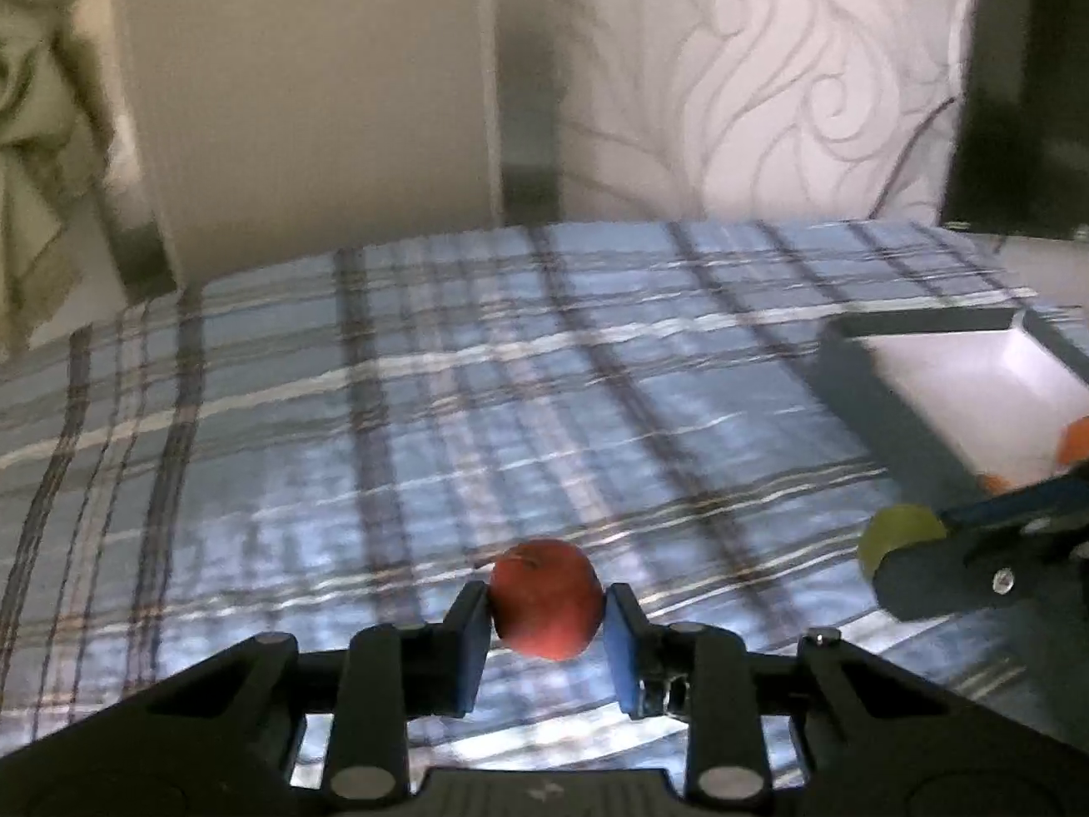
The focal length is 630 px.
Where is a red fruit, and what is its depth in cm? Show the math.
Location: (547, 597)
Opposite edges: (546, 539), (546, 658)
Apparent size = 658 - 539 = 119 px
Actual size ≈ 3.0 cm
Distance from the camera = focal length · actual size / apparent size = 630 · 3.0 / 119 = 15.9 cm
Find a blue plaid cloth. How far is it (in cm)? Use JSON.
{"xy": [306, 446], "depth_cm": 28.2}
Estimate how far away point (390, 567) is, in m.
0.228
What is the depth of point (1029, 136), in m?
0.512
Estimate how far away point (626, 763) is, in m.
0.168
